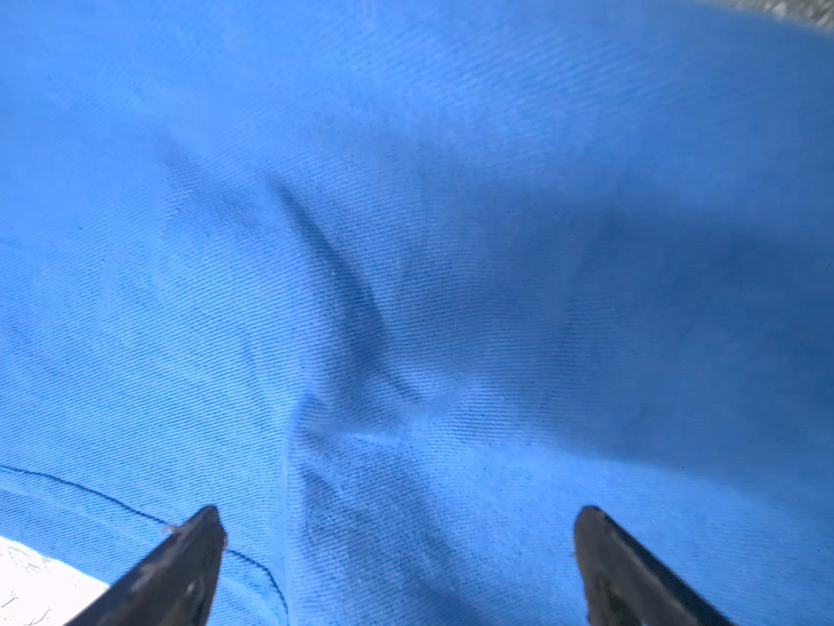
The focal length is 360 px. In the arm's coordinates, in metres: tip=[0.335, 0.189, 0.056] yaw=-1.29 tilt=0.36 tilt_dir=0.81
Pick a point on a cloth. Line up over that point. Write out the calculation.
Cloth: at (389, 223)
Spot straight below the gripper: (419, 452)
Error right in the image ≈ -0.010 m
Error up in the image ≈ 0.077 m
Image right, in the arm's axes = (cos(yaw), sin(yaw)) = (cos(-1.29), sin(-1.29)) = (0.277, -0.961)
Image up, in the arm's axes = (-sin(yaw), cos(yaw)) = (0.961, 0.277)
Move = error right × image right + error up × image up = -0.010 × (0.277, -0.961) + 0.077 × (0.961, 0.277) = (0.071, 0.031) m
Target = tip + move = (0.335, 0.189) + (0.071, 0.031) = (0.406, 0.220) m
Length of the move = √(0.071² + 0.031²) = 0.077 m
Lined up to begin with (within 0.02 m)? 0.077 ≥ 0.02, so no
